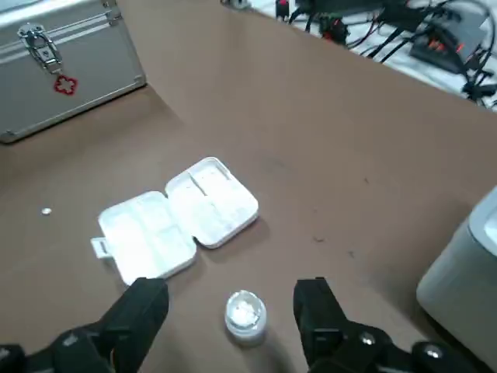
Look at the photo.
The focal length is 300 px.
**Question:** Is the medicine bottle narrow enough for the jaws at an opening of 5 cm?
1) Yes
2) No
**Answer:** 1

**Question:** On the screen, to get to the medicine bottle, which vertical direction does the open medicine box located at <178, 222> need to take?
1) down
2) up
**Answer:** 1

